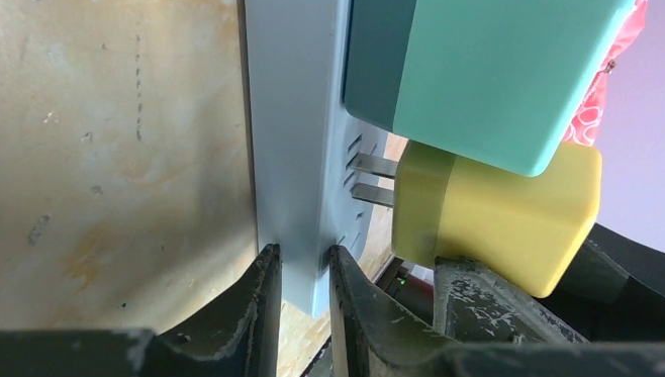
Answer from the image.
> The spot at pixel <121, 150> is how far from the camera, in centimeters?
about 8.7 centimeters
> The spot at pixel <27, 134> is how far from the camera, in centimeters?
about 6.8 centimeters
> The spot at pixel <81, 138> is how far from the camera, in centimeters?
about 7.7 centimeters
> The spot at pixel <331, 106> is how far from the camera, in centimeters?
about 10.3 centimeters
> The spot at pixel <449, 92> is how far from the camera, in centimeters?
about 8.9 centimeters
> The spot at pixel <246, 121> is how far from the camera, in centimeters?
about 12.2 centimeters
